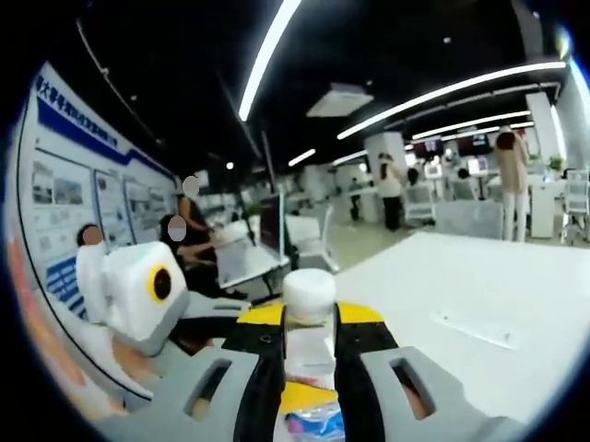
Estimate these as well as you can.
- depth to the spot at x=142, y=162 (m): 2.6
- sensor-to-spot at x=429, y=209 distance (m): 2.4
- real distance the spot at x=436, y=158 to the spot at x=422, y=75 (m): 1.6
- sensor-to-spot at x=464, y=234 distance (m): 0.8
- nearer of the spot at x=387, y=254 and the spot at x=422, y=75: spot at x=387, y=254
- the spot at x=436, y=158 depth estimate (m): 2.8
